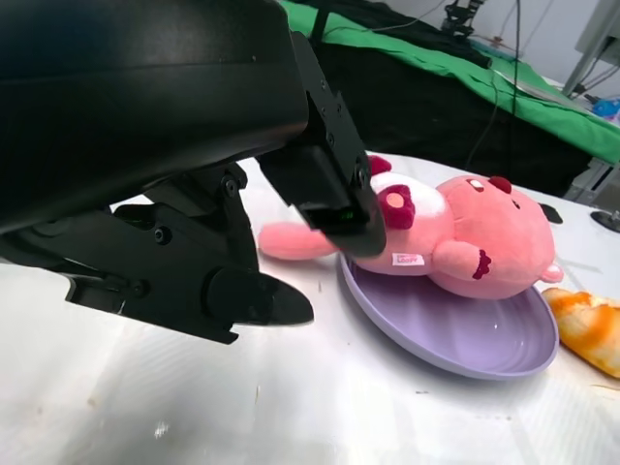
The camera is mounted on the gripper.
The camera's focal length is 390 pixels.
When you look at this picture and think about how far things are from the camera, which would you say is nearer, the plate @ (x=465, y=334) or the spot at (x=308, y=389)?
the spot at (x=308, y=389)
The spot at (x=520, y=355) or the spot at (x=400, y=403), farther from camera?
the spot at (x=520, y=355)
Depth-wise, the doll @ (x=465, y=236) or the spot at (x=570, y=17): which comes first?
the doll @ (x=465, y=236)
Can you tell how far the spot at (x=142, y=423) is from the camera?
20.0 centimetres
